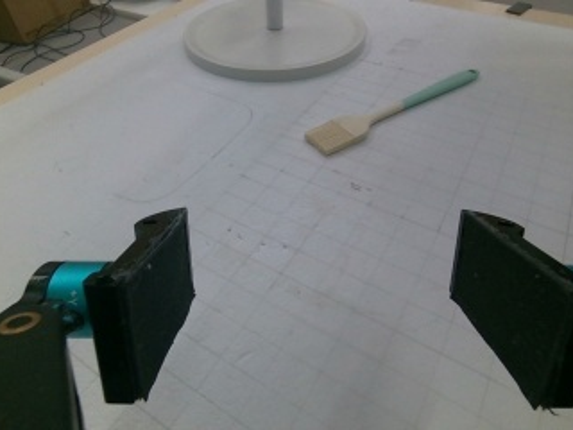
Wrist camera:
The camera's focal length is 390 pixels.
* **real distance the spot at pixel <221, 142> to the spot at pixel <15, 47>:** 208 centimeters
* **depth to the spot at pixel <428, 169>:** 29 centimeters
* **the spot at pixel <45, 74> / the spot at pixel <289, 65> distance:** 26 centimeters
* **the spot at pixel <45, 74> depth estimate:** 41 centimeters
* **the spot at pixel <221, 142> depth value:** 32 centimeters
